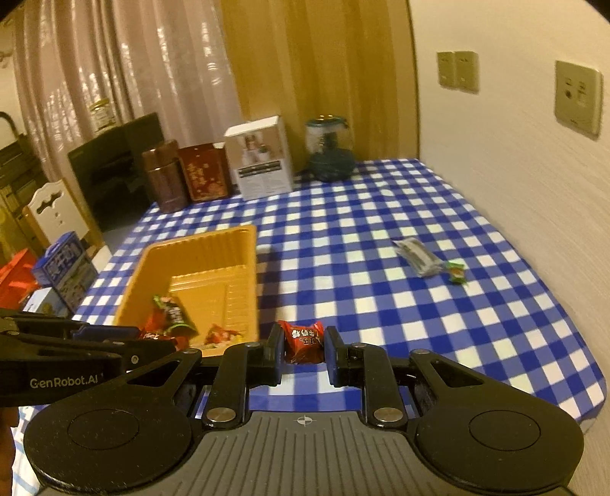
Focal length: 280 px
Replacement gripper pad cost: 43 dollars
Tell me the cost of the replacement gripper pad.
43 dollars
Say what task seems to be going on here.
Sorting wrapped sweets into a tray
Going by depth from the camera, is the small red candy packet @ 303,340 the nearer one relative to the small green candy @ 456,272? Return a boolean.
true
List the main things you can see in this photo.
There is a table with a checked cloth, a tray, some wrapped sweets, boxes, jars, a chair, curtains, wall switches and a black gripper.
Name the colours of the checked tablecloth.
The tablecloth is blue and white.
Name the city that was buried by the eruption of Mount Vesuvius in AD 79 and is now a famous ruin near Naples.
The city was Pompeii.
